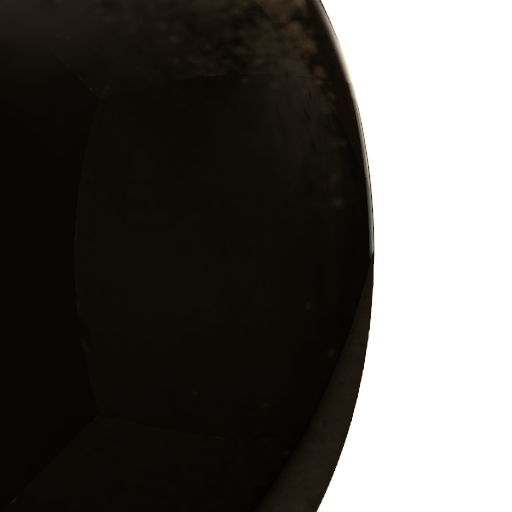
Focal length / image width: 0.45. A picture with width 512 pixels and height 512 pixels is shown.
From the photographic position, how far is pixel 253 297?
19.3 cm

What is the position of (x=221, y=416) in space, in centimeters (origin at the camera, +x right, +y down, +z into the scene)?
(-2.7, 12.7, 15.2)

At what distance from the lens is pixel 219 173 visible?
152 millimetres

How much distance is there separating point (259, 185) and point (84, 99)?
6.13 inches

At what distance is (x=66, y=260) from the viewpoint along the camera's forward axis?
70 millimetres

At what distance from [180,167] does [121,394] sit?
127 millimetres

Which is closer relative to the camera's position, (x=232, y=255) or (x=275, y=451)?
(x=232, y=255)

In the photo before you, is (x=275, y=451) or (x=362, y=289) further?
(x=362, y=289)

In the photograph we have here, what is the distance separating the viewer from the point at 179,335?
0.403 feet

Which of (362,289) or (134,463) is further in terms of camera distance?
(362,289)

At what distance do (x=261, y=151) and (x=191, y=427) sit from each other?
0.235m

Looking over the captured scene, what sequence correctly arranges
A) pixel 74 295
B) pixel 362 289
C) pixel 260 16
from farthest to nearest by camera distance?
pixel 362 289 → pixel 260 16 → pixel 74 295

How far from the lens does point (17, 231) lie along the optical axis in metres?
0.051

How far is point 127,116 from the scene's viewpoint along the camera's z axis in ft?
0.289

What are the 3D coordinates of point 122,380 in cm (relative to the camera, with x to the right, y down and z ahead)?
(-6.5, 6.1, 8.8)

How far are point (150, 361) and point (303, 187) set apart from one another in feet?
0.903

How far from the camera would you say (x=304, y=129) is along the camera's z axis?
318 mm

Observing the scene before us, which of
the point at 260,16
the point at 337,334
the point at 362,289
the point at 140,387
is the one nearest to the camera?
the point at 140,387

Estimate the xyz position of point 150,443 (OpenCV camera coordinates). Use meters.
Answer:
(-0.062, 0.110, 0.094)

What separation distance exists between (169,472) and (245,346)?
12.0cm

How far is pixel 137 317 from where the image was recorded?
0.100 metres

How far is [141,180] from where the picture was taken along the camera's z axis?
0.330ft

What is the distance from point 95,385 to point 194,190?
119 millimetres
